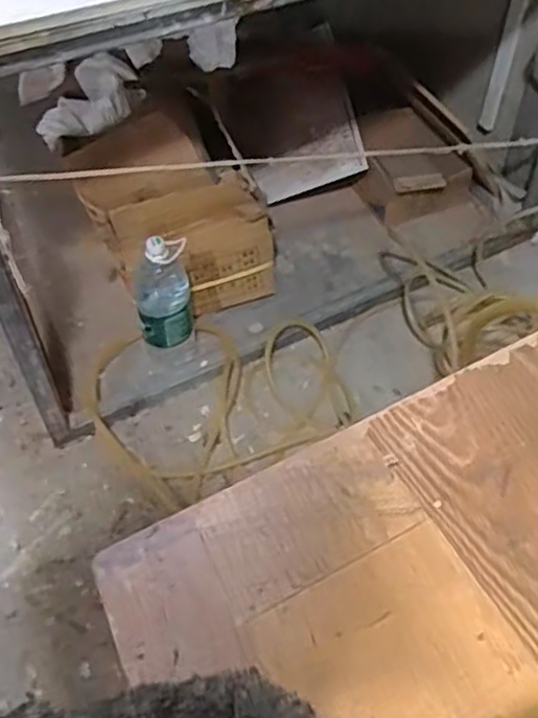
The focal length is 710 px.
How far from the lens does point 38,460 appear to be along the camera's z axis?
1.35 m

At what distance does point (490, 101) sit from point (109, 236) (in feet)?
3.48

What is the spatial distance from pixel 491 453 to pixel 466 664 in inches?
4.68

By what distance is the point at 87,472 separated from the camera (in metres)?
1.35

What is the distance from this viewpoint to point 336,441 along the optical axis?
444 millimetres

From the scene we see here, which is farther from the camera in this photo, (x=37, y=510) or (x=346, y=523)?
(x=37, y=510)

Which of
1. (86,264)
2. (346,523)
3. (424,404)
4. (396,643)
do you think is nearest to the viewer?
(396,643)

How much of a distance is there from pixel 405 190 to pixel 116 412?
2.786 ft

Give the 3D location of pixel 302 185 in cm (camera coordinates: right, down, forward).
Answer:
(8.3, -43.0, 169.9)

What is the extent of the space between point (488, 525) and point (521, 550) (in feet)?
0.07

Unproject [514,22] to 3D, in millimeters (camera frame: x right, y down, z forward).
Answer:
(592, -807, 1585)

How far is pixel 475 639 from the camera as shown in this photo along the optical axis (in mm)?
365

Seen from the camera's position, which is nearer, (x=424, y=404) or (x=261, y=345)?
(x=424, y=404)

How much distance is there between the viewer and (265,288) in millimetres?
1552

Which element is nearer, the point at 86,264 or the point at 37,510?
the point at 37,510

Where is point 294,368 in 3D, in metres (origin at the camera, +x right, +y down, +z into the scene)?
(0.053, 0.014, 1.494)

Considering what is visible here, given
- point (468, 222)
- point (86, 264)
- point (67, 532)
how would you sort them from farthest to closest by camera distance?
point (468, 222), point (86, 264), point (67, 532)

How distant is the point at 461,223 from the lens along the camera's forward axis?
5.969 feet

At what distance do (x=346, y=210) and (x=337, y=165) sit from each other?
122 mm

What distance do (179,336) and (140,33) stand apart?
65.6 centimetres

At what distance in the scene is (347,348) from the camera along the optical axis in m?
1.59

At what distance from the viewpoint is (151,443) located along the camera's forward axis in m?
1.38

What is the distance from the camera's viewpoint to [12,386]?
4.615ft
